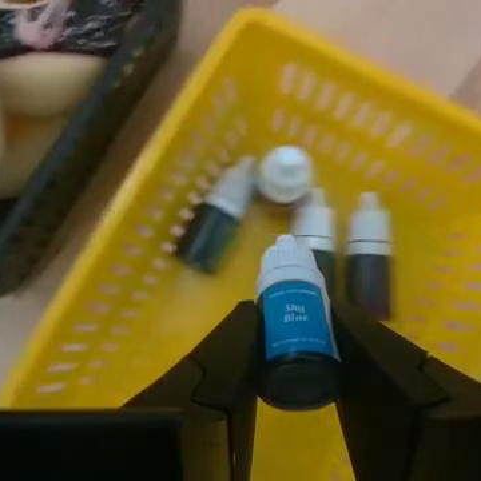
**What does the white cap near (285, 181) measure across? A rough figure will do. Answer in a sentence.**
From the image, the width of the white cap near (285, 181) is estimated at 19 mm.

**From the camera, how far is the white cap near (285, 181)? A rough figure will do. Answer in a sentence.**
Along the camera's viewing axis, the white cap near (285, 181) is 159 mm out.

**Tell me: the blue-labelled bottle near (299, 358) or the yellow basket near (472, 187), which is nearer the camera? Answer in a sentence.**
In this photo, of the blue-labelled bottle near (299, 358) and the yellow basket near (472, 187), the one closer to the camera is the blue-labelled bottle.

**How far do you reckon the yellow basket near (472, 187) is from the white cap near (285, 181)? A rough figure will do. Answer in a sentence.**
The segment joining the yellow basket near (472, 187) and the white cap near (285, 181) has a length of 68 mm.

